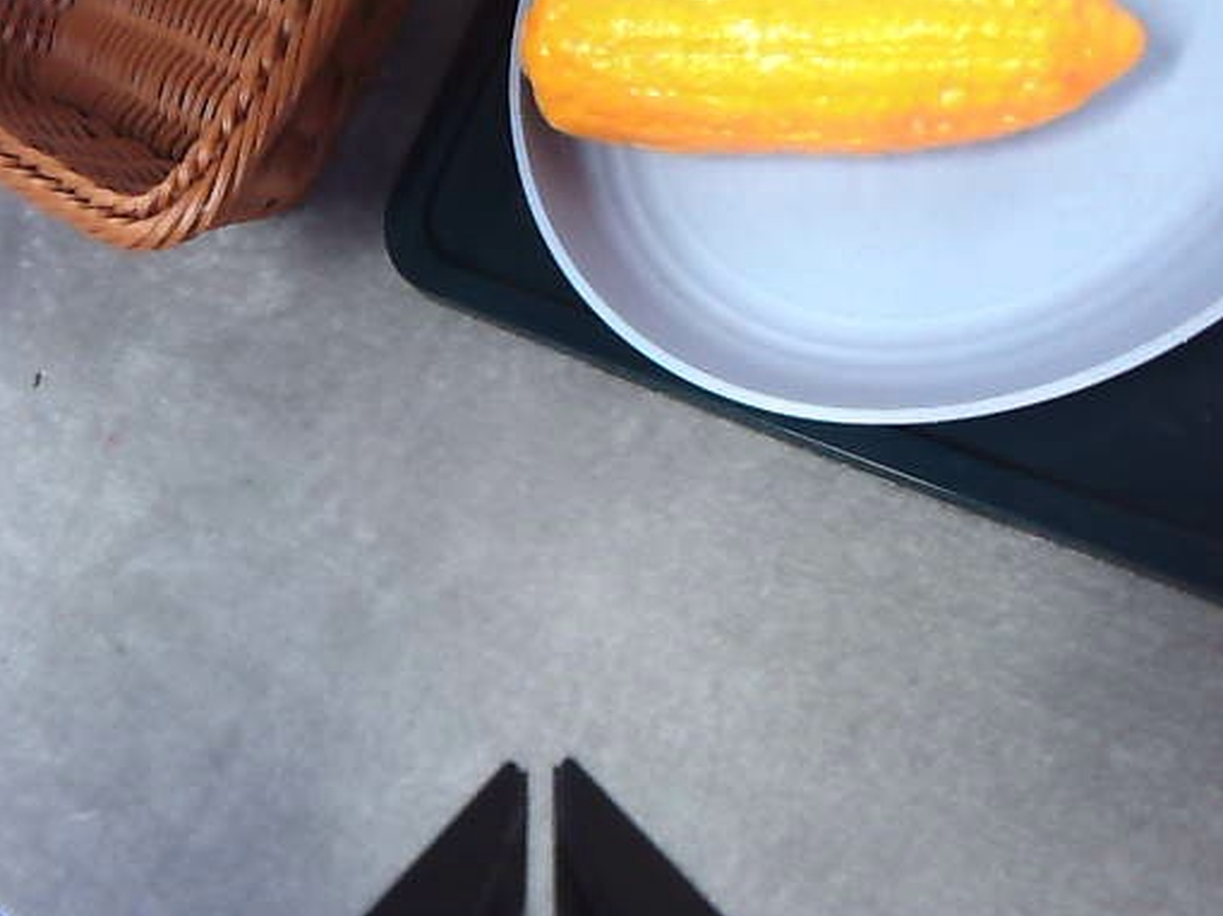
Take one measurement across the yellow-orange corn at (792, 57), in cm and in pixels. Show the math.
True size ≈ 13.4 cm
Opposite edges: (523, 57), (1137, 57)
Size in the image = 1137 − 523 = 614 px
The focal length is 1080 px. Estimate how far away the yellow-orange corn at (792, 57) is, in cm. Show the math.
Depth = focal length × true size / size in the image = 1080 × 13.4 / 614 = 23.6 cm
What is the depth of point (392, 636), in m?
0.303
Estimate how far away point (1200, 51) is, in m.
0.239
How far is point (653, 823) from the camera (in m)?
0.264
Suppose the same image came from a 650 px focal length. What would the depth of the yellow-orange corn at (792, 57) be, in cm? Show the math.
Depth = focal length × true size / size in the image = 650 × 13.4 / 614 = 14.2 cm
